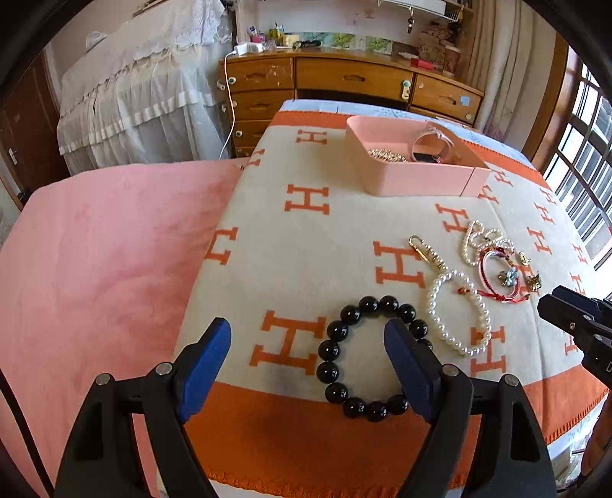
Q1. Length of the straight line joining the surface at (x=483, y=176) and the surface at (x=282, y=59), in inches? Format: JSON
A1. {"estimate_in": 36.1}

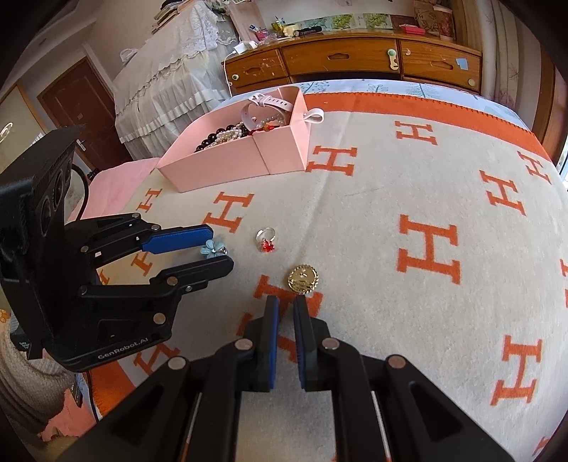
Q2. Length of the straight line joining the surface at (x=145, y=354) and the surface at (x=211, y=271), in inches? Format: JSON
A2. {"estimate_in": 4.0}

